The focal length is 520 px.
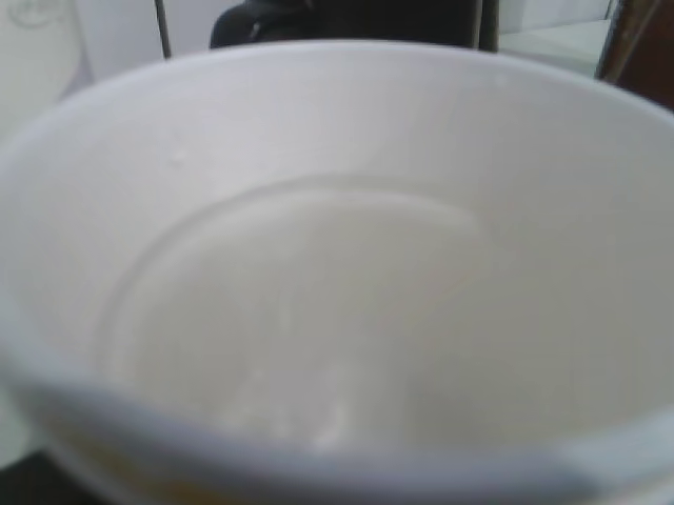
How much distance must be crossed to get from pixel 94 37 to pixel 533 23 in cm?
32.8

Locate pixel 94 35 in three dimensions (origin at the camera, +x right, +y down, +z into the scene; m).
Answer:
(-0.128, -0.105, 0.275)

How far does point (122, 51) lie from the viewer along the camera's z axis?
0.286 metres

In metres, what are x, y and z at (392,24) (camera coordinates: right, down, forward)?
(0.016, -0.063, 0.155)

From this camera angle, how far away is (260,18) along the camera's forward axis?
144 mm

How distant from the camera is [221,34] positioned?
14.1cm

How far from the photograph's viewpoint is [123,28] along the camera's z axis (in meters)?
0.281

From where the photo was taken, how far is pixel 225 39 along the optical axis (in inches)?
5.54

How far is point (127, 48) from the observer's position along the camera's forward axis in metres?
0.286

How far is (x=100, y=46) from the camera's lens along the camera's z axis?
0.917ft

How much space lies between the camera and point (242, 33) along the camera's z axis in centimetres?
14.1

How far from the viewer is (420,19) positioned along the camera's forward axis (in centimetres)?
15.7

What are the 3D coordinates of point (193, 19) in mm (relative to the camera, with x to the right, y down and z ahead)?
(-81, -122, 295)
